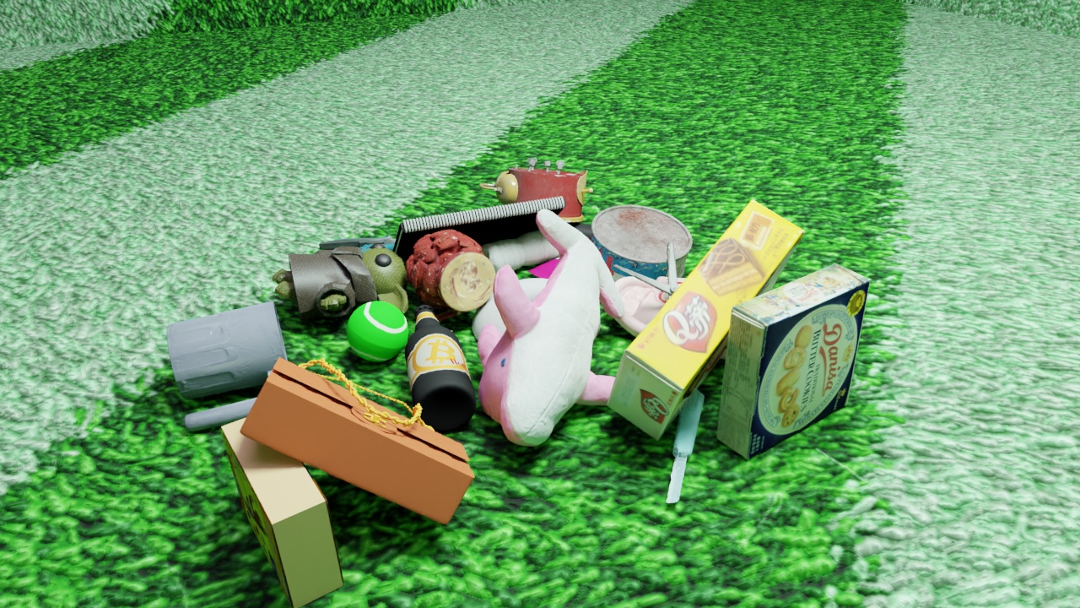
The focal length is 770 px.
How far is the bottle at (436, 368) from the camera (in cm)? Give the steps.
Edge pixels: (418, 307), (453, 431)
Actual size parallel to the image plane ≈ 13.2 cm
Size in the image = √((453 - 418)² + (431 - 307)²) = 129 px
Distance = focal length · actual size / size in the image = 770 · 13.2 / 129 = 78.8 cm
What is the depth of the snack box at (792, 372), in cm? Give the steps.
Edge pixels: (867, 278), (721, 441)
Actual size parallel to the image plane ≈ 20.1 cm
Size in the image = √((867 - 721)² + (441 - 278)²) = 219 px
Distance = focal length · actual size / size in the image = 770 · 20.1 / 219 = 70.7 cm
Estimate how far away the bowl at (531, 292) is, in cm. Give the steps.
Edge pixels: (532, 277), (476, 336)
Actual size parallel to the image plane ≈ 9.4 cm
Size in the image = √((532 - 476)² + (336 - 277)²) = 81 px
Distance = focal length · actual size / size in the image = 770 · 9.4 / 81 = 89.4 cm
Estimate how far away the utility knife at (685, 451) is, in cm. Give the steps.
Edge pixels: (696, 389), (669, 503)
Actual size parallel to the image plane ≈ 10.8 cm
Size in the image = √((696 - 669)² + (503 - 389)²) = 117 px
Distance = focal length · actual size / size in the image = 770 · 10.8 / 117 = 71.1 cm
